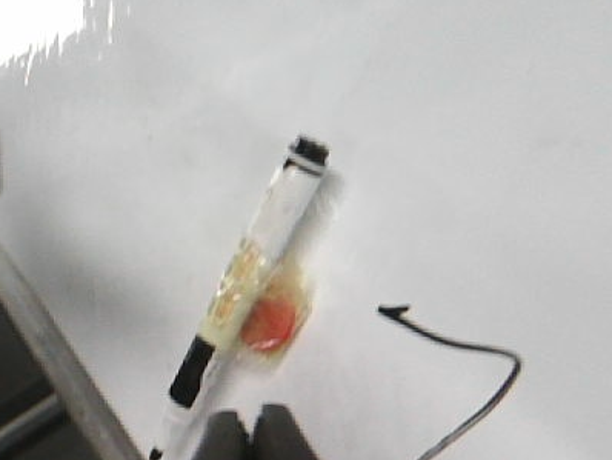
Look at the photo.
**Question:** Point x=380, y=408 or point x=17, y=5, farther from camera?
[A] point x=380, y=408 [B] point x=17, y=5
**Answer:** B

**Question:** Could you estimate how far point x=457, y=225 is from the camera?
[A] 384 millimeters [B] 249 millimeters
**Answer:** B

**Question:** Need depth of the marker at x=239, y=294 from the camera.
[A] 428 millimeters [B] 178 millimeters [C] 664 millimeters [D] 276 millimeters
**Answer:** D

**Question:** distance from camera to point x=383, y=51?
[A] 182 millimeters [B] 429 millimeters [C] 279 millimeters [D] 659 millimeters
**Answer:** C

